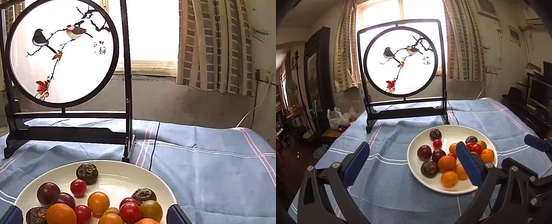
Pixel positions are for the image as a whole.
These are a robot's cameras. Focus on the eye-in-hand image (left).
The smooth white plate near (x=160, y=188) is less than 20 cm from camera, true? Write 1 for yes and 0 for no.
0

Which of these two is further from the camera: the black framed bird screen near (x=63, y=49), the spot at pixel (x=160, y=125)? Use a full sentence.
Given the black framed bird screen near (x=63, y=49) and the spot at pixel (x=160, y=125), the farther one from the lens is the spot at pixel (x=160, y=125).

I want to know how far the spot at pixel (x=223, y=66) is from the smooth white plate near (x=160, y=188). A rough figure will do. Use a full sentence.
The distance separating the spot at pixel (x=223, y=66) and the smooth white plate near (x=160, y=188) is roughly 79 cm.

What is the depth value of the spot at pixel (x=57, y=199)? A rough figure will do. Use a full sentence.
The distance between the lens and the spot at pixel (x=57, y=199) is 25 cm.

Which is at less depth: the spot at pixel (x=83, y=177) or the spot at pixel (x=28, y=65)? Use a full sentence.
Between the spot at pixel (x=28, y=65) and the spot at pixel (x=83, y=177), the nearer to the camera turns out to be the spot at pixel (x=83, y=177).

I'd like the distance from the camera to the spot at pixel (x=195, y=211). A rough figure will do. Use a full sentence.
The picture puts the spot at pixel (x=195, y=211) at a depth of 29 cm.

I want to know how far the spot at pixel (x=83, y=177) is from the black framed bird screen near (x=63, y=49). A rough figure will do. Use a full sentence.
Taking depth into account, the spot at pixel (x=83, y=177) and the black framed bird screen near (x=63, y=49) are 31 cm apart.

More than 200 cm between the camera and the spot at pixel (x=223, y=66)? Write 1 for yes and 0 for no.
0

